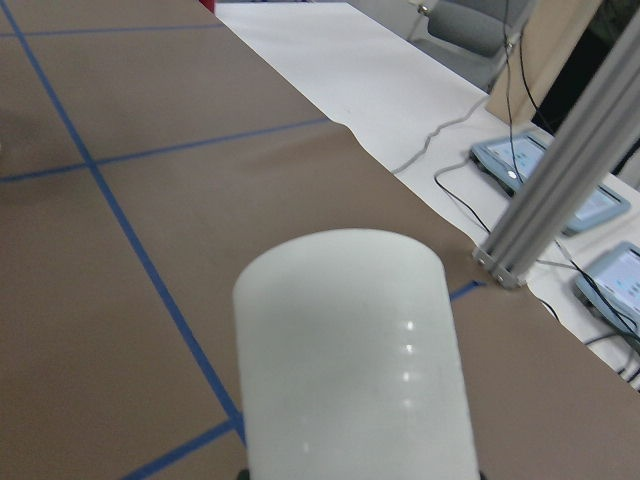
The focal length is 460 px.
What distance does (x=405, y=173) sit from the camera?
938 millimetres

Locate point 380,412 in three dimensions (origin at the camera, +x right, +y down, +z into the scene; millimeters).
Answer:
(14, 41, 108)

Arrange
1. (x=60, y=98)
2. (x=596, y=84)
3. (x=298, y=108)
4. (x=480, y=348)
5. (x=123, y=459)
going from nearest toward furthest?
(x=123, y=459)
(x=596, y=84)
(x=480, y=348)
(x=60, y=98)
(x=298, y=108)

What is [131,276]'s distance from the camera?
1.613ft

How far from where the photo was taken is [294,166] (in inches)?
27.29

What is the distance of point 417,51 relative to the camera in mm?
1443

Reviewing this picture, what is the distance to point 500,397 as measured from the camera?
0.480m

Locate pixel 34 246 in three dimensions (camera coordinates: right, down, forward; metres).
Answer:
(-0.306, 0.009, 0.493)

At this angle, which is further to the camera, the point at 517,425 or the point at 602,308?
the point at 602,308

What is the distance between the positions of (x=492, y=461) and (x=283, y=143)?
20.35 inches

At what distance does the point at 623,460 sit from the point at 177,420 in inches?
17.06

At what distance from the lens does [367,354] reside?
0.112m

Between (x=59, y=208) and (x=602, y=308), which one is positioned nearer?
(x=59, y=208)

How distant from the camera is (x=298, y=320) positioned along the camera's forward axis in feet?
0.387

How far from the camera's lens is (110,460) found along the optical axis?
36.4 cm

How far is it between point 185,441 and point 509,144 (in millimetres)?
943

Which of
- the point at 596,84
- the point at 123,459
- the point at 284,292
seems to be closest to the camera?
the point at 284,292

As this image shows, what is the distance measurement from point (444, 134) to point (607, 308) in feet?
1.762

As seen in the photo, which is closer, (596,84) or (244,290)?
(244,290)

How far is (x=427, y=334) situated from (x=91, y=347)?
0.395 metres

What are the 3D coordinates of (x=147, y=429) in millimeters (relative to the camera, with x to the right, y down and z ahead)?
(-145, 160, 386)

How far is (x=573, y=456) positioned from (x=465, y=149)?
74.6 centimetres

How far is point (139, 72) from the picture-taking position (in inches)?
31.38
